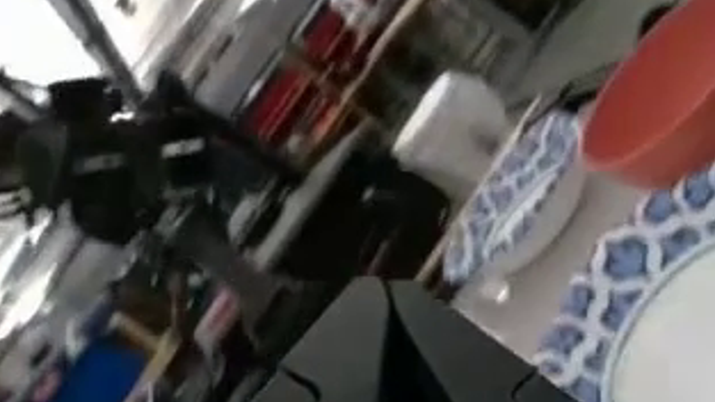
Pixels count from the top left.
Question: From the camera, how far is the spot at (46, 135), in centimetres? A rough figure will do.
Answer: Approximately 54 cm

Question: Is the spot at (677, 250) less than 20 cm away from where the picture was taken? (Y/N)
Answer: N

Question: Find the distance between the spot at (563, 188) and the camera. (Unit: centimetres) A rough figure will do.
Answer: Approximately 64 cm

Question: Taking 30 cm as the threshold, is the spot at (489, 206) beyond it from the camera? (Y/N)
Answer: Y

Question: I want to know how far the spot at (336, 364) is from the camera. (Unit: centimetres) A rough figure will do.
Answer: Approximately 8 cm

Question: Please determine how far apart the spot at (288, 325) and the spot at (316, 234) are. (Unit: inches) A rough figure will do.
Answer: Approximately 22 in

